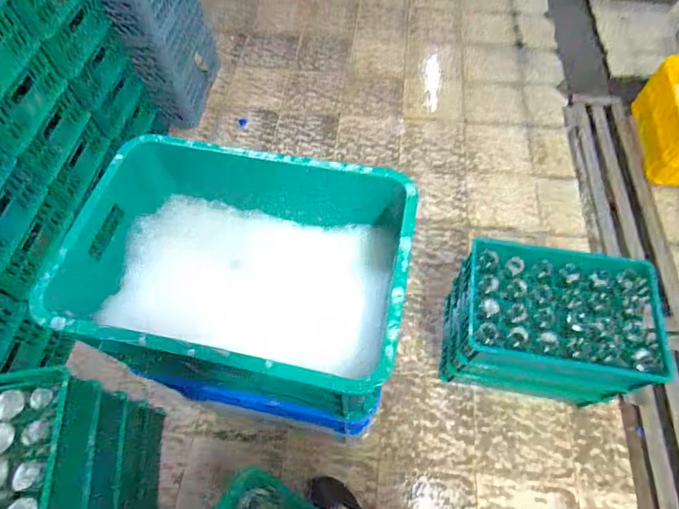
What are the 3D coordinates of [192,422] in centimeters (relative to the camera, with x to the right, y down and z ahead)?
(-49.5, 56.7, 139.1)

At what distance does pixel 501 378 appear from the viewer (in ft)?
4.497

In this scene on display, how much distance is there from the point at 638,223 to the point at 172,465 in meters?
1.927

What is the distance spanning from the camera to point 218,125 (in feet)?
6.987

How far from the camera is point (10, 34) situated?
4.059 feet

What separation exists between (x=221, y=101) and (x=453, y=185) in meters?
1.327

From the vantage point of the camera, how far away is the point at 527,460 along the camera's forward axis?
1.280 meters

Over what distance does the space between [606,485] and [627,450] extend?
0.131 m

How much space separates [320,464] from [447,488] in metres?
0.395

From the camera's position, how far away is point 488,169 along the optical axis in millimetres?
1850

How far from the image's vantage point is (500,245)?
1.164 meters

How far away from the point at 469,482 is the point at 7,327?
4.809 ft

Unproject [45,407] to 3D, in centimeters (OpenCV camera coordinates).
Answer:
(-61.9, 32.2, 86.9)

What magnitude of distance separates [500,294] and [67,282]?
1.014 meters

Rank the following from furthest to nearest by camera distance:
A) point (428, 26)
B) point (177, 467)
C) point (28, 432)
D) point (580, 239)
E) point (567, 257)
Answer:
point (428, 26) → point (580, 239) → point (177, 467) → point (567, 257) → point (28, 432)

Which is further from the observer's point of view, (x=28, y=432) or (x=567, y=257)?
(x=567, y=257)

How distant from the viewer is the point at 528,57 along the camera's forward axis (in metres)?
2.265

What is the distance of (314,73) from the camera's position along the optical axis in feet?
7.519

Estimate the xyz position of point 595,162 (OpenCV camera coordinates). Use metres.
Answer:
(1.163, -0.416, 1.873)

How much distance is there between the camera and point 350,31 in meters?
2.477

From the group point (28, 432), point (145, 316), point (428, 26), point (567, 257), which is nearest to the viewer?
point (145, 316)

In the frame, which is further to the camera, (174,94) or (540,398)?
(174,94)
